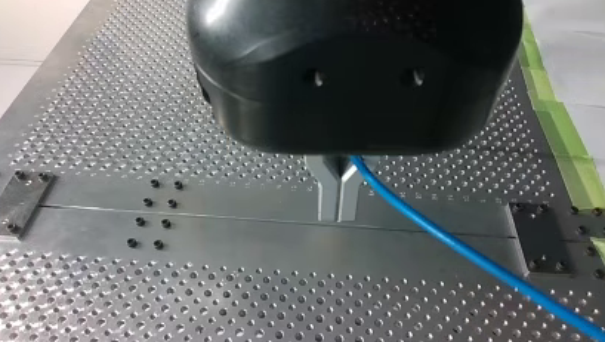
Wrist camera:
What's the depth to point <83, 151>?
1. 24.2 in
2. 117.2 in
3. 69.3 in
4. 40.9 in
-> 1.
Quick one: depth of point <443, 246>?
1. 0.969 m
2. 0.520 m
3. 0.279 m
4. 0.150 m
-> 2.
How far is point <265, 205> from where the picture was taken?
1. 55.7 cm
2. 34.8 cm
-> 1.
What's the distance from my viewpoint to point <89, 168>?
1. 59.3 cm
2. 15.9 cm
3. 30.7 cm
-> 1.
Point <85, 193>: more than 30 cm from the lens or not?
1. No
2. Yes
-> 2.
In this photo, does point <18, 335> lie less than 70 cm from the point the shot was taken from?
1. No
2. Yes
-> 2.
